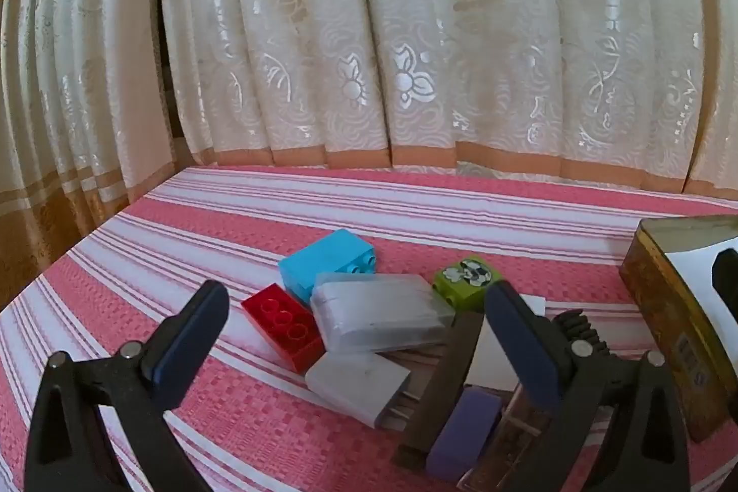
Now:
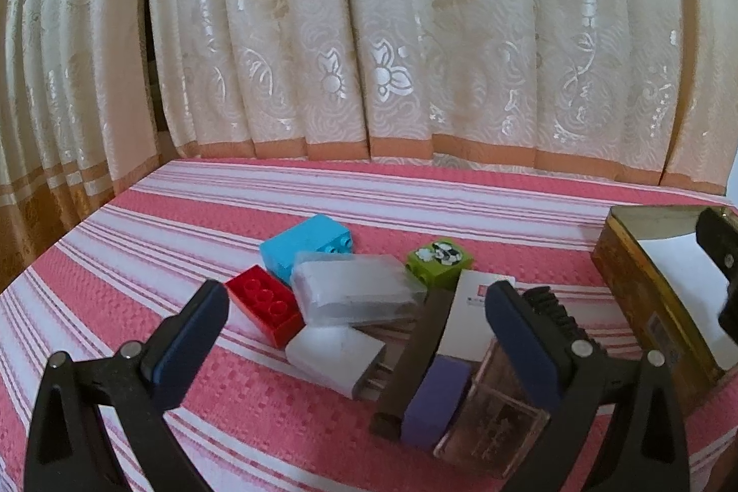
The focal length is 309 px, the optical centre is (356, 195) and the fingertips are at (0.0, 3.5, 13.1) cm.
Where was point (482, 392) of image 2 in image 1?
[512, 425]
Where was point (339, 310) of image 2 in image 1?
[362, 337]
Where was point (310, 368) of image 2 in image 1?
[332, 395]
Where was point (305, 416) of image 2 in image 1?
[325, 445]
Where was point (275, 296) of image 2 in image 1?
[294, 318]
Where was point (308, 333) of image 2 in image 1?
[329, 359]
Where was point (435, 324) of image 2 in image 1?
[464, 349]
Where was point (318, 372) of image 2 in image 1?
[339, 399]
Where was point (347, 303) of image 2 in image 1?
[371, 330]
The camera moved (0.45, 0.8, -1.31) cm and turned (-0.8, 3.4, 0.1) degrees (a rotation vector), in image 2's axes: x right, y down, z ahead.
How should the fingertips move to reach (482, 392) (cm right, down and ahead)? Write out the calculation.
Same point in image 1: (512, 425)
Lens distortion: too large to triangulate
Estimated depth ≈ 9.9 cm
Right of the camera ≈ 5.2 cm
Down from the camera ≈ 8.0 cm
Offset = (right, down, depth) − fingertips = (5.2, 8.0, 9.9) − (0.0, 3.5, 13.1) = (5.2, 4.5, -3.2) cm
Would the fingertips close on that exact spot? no
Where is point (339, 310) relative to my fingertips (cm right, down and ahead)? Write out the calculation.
Same point in image 1: (362, 337)
Lens distortion: too large to triangulate
Estimated depth ≈ 17.1 cm
Right of the camera ≈ -1.0 cm
Down from the camera ≈ 6.7 cm
Offset = (right, down, depth) − fingertips = (-1.0, 6.7, 17.1) − (0.0, 3.5, 13.1) = (-1.0, 3.2, 4.0) cm
Would the fingertips close on that exact spot? no
